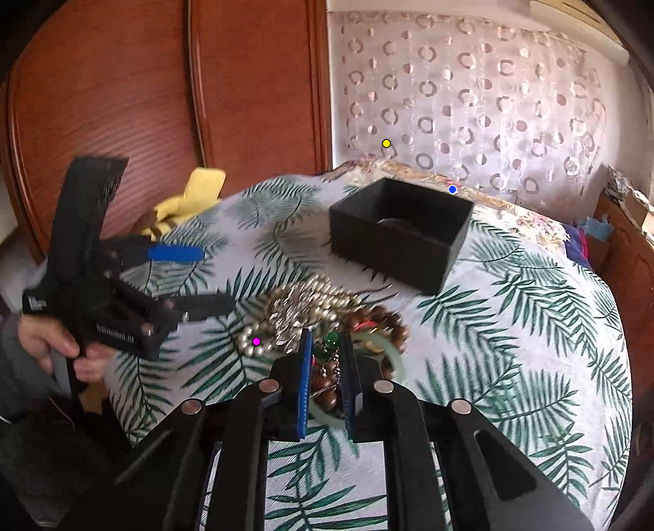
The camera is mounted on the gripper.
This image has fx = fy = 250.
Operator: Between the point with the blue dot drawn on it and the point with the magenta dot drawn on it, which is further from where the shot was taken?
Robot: point with the blue dot drawn on it
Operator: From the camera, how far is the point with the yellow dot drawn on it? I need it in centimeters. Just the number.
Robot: 195.0
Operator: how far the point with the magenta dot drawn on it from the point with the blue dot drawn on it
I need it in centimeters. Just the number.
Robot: 131.3
